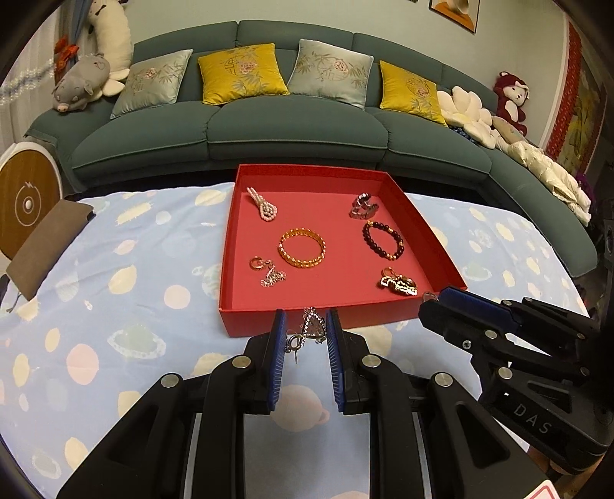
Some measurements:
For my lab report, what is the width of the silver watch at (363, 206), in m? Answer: 0.04 meters
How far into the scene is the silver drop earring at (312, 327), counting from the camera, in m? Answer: 0.13 meters
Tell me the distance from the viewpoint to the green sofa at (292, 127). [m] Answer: 0.77 meters
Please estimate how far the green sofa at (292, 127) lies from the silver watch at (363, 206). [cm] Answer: 58 centimeters
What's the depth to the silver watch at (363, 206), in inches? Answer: 14 inches
